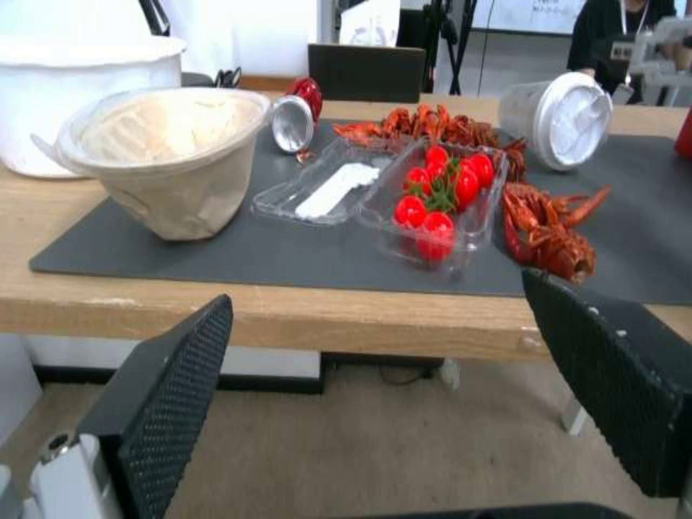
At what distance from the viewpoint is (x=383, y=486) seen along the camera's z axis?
3.224 ft

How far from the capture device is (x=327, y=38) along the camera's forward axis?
32.99 inches

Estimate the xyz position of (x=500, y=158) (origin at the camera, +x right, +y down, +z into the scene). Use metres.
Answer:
(0.173, -0.086, 0.386)

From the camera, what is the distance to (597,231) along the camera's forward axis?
0.331 meters

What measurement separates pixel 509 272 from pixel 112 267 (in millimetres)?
311

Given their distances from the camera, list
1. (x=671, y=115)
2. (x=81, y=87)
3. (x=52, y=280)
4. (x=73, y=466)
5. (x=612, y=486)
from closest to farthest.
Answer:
(x=73, y=466), (x=52, y=280), (x=81, y=87), (x=671, y=115), (x=612, y=486)

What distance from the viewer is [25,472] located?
983mm

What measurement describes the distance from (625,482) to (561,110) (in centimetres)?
103.2

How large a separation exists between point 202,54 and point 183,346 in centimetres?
83.8

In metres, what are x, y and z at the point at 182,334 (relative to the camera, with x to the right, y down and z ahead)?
(-0.043, 0.014, 0.092)

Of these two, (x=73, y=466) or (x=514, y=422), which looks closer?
(x=73, y=466)

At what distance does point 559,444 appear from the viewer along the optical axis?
3.568ft

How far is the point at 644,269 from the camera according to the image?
0.935 feet

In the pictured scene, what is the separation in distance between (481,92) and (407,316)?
9.592 ft

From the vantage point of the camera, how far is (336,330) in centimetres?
24.0

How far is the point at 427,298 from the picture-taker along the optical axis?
251 mm

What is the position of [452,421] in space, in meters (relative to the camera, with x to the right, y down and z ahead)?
(0.349, 0.387, 1.130)

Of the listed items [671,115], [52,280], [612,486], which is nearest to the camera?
[52,280]

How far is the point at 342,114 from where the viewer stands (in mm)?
642

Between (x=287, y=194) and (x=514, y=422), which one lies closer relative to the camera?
(x=287, y=194)

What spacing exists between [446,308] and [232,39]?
2.402 ft

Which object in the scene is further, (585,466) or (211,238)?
(585,466)

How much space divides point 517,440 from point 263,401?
82.0 cm
